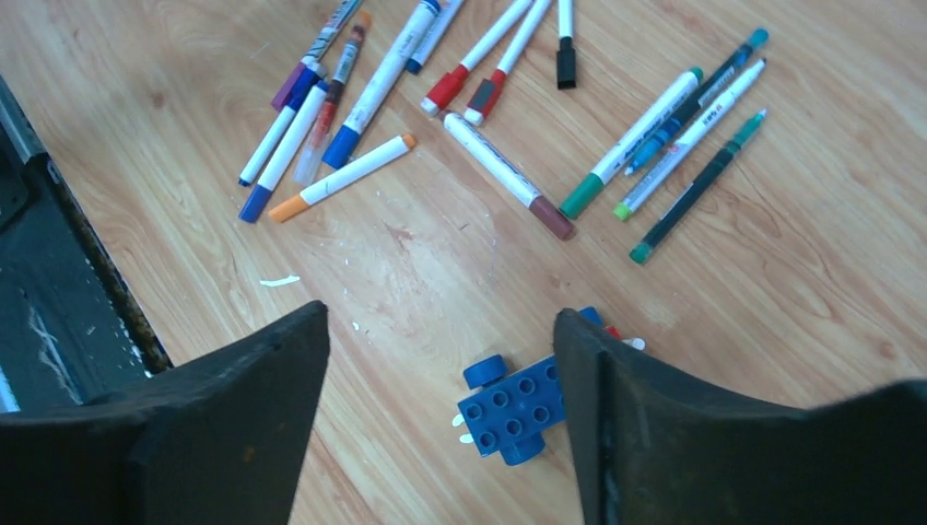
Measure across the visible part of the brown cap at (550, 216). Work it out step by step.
Actual span ≈ 3.2 cm
Endpoints: (534, 200), (570, 235)
Span in pixels = sqrt((570 - 534)^2 + (235 - 200)^2) = 50 px
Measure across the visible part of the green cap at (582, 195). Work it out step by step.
Actual span ≈ 3.1 cm
Endpoints: (565, 215), (598, 179)
Span in pixels = sqrt((598 - 565)^2 + (215 - 179)^2) = 49 px
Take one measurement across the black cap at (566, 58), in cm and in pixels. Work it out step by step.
Actual span ≈ 3.4 cm
Endpoints: (566, 37), (566, 88)
Span in pixels = 88 - 37 = 51 px
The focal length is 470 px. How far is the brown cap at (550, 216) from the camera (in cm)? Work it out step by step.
Distance = focal length * actual span / span in pixels = 470 * 3.2 / 50 = 30.1 cm
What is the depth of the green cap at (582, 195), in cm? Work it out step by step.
Distance = focal length * actual span / span in pixels = 470 * 3.1 / 49 = 29.7 cm
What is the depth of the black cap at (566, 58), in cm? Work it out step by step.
Distance = focal length * actual span / span in pixels = 470 * 3.4 / 51 = 31.3 cm
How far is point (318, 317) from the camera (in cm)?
13.8
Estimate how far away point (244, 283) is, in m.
0.36
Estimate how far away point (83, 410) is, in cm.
6.9
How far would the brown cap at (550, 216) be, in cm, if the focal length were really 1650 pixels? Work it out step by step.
Distance = focal length * actual span / span in pixels = 1650 * 3.2 / 50 = 105.6 cm
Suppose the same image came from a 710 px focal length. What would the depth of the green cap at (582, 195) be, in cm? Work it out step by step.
Distance = focal length * actual span / span in pixels = 710 * 3.1 / 49 = 44.9 cm
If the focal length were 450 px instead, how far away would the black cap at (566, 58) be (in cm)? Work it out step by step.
Distance = focal length * actual span / span in pixels = 450 * 3.4 / 51 = 30.0 cm
